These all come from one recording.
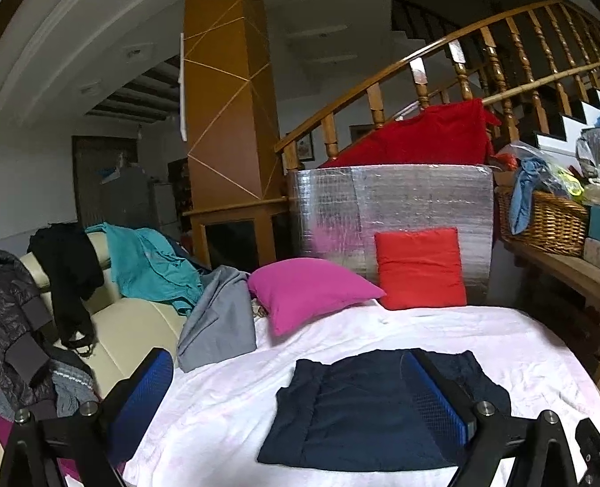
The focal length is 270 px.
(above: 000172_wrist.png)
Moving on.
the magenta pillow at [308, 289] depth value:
0.82 m
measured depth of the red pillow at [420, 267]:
1.01 m
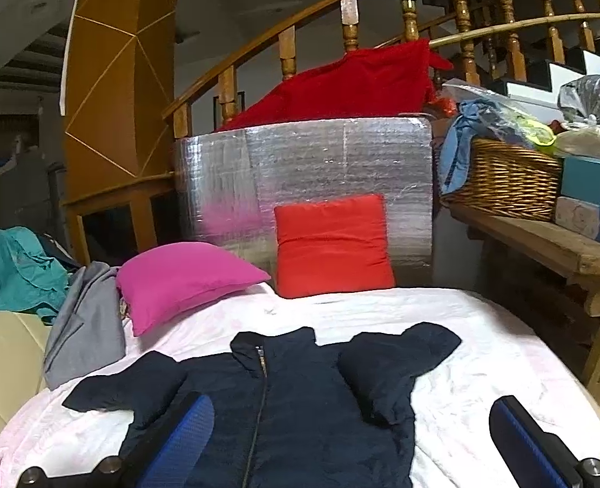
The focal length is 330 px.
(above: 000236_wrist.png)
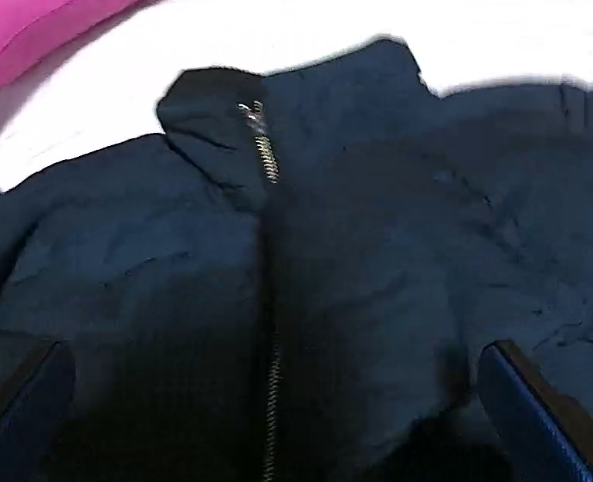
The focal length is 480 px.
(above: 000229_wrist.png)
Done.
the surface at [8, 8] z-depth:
0.35 m
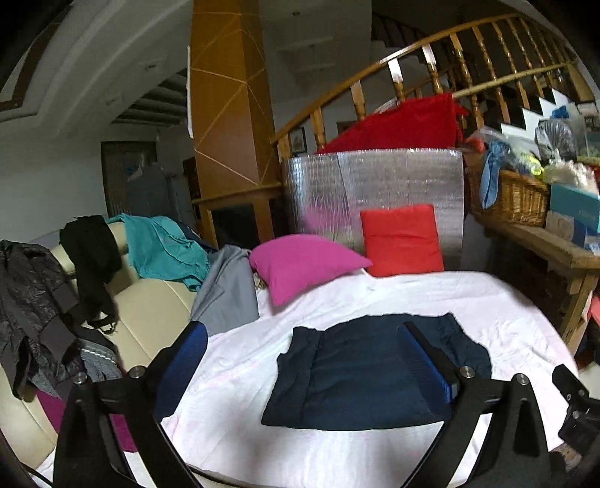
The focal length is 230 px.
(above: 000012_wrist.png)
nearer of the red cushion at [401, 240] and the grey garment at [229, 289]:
the grey garment
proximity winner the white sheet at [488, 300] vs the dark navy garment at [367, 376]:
the dark navy garment
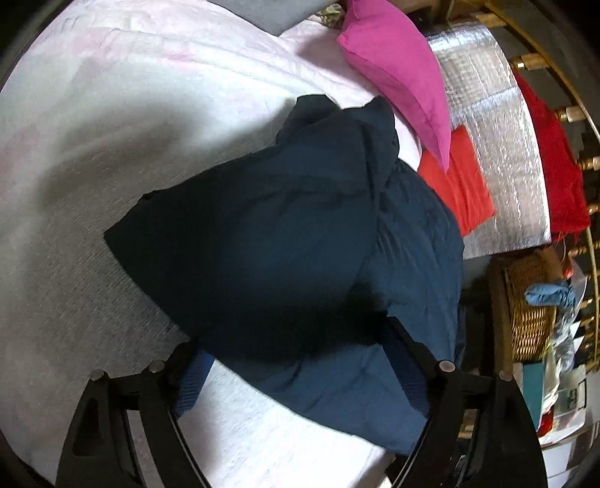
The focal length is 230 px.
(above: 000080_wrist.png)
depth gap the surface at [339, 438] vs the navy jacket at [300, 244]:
0.10 m
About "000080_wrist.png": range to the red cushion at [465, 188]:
0.62 m
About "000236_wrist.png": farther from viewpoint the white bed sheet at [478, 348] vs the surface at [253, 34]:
the surface at [253, 34]
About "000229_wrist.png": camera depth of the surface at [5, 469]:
0.07 m
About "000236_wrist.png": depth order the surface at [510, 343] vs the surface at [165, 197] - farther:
the surface at [165, 197]
